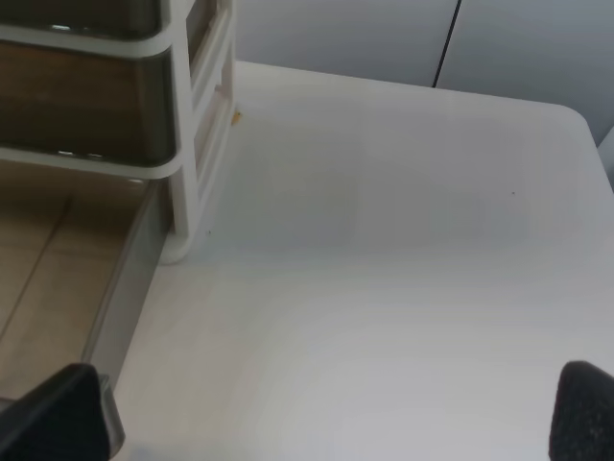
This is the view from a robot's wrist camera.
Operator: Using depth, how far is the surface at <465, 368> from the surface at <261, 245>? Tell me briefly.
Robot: roughly 18.1 cm
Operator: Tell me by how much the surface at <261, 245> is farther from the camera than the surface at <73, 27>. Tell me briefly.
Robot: 16.3 cm.
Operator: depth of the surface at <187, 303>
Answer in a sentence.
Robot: Its depth is about 42.6 cm.
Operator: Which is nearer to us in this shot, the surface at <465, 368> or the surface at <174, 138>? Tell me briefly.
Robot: Should be the surface at <174, 138>.
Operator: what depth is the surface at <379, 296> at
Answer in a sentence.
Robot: It's 45.4 cm away.
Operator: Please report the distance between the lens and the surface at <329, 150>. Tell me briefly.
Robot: About 55.1 cm from the camera.
